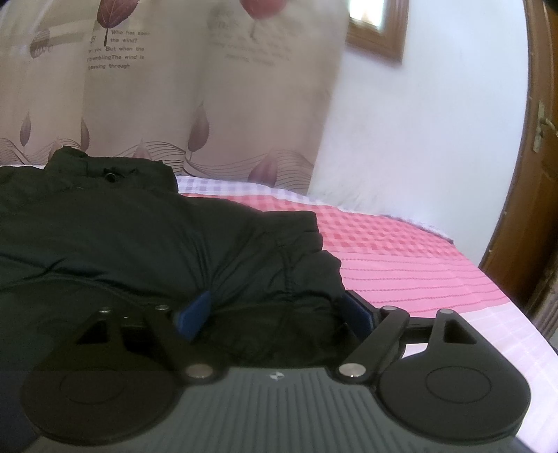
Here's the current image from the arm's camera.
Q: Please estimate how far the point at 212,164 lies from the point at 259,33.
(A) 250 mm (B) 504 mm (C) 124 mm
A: (A) 250 mm
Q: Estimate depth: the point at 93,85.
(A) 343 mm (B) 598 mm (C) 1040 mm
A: (A) 343 mm
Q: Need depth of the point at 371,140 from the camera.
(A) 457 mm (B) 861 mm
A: (A) 457 mm
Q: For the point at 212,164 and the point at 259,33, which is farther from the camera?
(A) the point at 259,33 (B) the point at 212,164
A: (B) the point at 212,164
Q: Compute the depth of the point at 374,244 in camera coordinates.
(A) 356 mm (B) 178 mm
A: (A) 356 mm
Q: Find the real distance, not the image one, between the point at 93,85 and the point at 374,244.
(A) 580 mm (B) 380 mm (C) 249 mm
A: (A) 580 mm
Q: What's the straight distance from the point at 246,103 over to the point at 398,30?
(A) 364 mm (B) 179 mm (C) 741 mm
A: (A) 364 mm
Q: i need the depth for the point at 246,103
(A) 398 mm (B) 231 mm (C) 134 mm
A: (A) 398 mm
